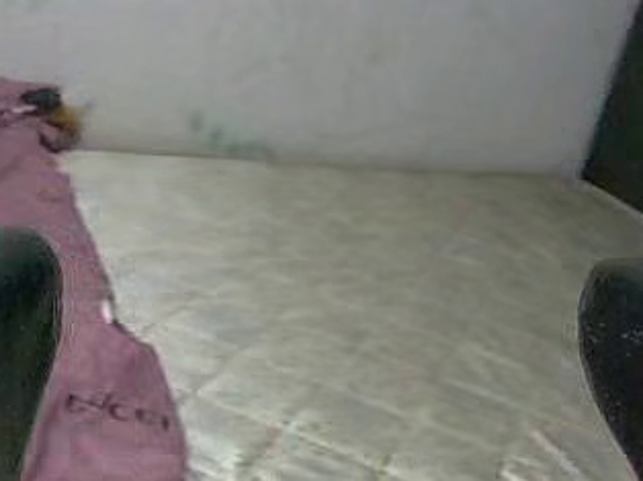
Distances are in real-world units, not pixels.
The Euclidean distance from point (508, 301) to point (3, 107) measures 77.4 cm.
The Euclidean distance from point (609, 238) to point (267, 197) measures 61.4 cm.
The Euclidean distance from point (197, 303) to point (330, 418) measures 22.9 cm.
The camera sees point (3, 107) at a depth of 119.0 cm.
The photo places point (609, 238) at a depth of 147.9 cm.
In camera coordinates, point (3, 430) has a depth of 8.3 cm.
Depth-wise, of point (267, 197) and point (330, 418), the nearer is point (330, 418).
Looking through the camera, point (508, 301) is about 114.9 cm away.
